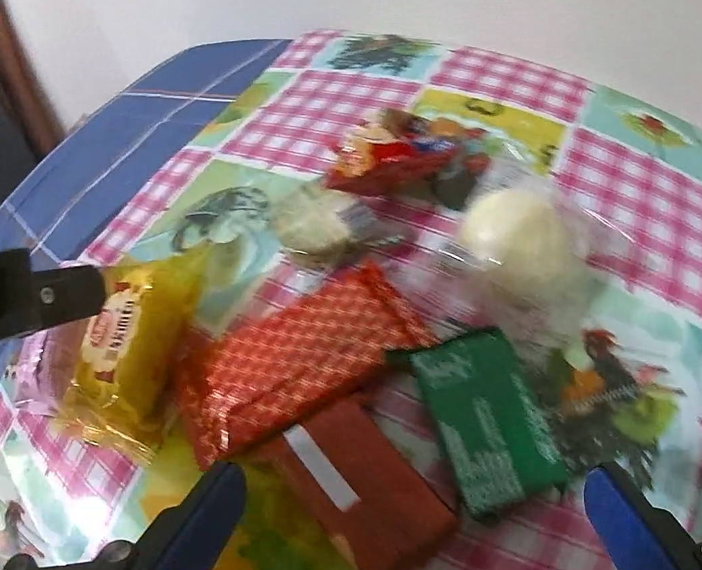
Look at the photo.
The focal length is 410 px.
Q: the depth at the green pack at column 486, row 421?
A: 13.9 cm.
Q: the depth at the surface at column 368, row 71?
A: 33.2 cm.
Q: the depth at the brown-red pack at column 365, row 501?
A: 13.0 cm.
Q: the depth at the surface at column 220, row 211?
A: 27.1 cm.
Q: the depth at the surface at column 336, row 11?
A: 39.7 cm.
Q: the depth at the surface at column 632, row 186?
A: 22.3 cm.
